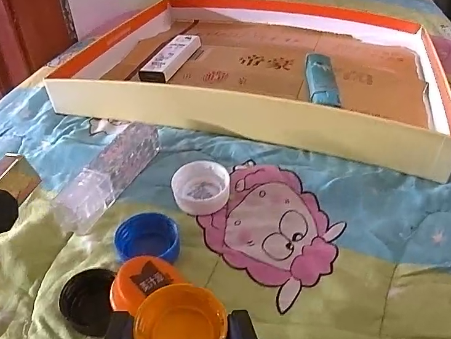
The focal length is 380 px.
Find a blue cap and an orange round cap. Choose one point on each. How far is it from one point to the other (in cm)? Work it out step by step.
Blue cap: at (143, 234), depth ≈ 18.6 cm
Orange round cap: at (181, 323), depth ≈ 11.8 cm
Difference in the image plane ≈ 3.2 cm
Depth difference = 18.6 - 11.8 = 6.8 cm
Straight-line distance = √(difference in the image plane² + depth difference²) = √(3.2² + 6.8²) = 7.5 cm
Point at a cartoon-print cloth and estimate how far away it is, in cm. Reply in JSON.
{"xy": [400, 289], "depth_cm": 15.0}
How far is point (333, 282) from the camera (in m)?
0.158
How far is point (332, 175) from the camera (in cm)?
19.8
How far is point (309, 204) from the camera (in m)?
0.191
